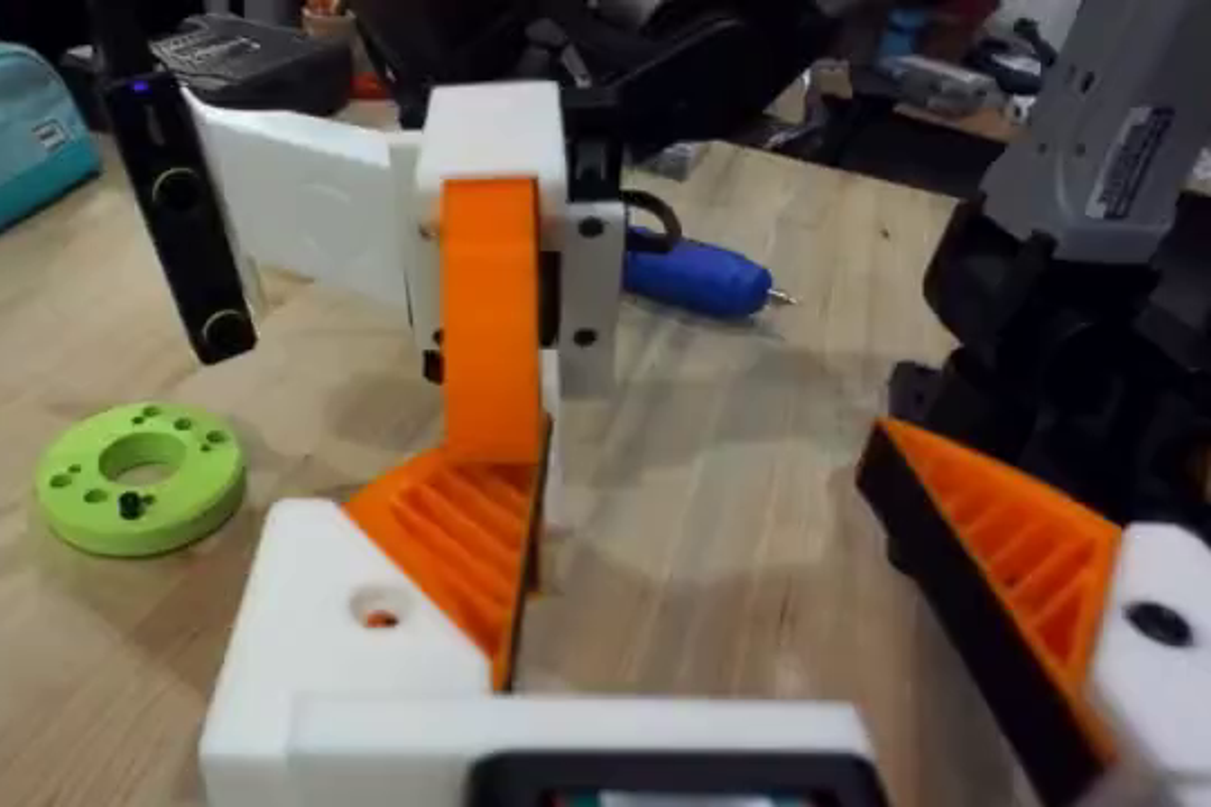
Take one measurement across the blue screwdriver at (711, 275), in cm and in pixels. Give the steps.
Physical size ≈ 4.7 cm
Endpoints: (700, 314), (720, 248)
Apparent size = √((720 - 700)² + (314 - 248)²) = 69 px
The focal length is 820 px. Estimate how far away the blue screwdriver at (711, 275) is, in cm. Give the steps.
Depth = focal length · physical size / apparent size = 820 · 4.7 / 69 = 55.9 cm
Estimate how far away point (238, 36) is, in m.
0.787
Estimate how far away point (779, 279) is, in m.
0.642
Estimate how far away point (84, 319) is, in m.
0.491
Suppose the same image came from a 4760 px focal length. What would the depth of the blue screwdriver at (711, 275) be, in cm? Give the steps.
Depth = focal length · physical size / apparent size = 4760 · 4.7 / 69 = 324.2 cm
